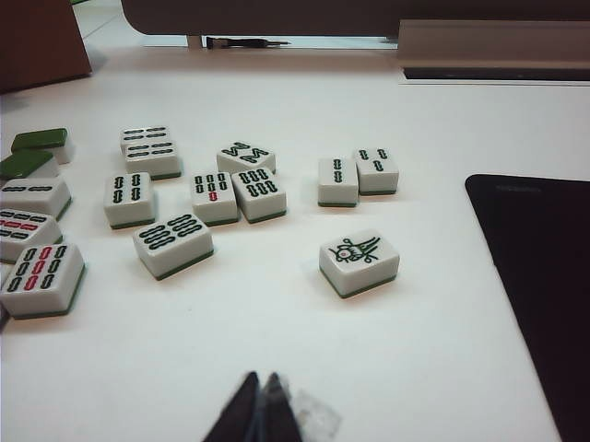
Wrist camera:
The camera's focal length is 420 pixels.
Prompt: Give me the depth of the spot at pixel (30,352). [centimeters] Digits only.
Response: 23.7

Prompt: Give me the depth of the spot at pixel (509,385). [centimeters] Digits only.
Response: 22.0

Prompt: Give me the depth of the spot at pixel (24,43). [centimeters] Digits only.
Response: 52.0

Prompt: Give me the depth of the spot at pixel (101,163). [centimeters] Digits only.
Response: 40.5

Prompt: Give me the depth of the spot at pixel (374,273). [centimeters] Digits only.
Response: 26.7

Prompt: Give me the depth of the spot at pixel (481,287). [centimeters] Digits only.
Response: 27.5

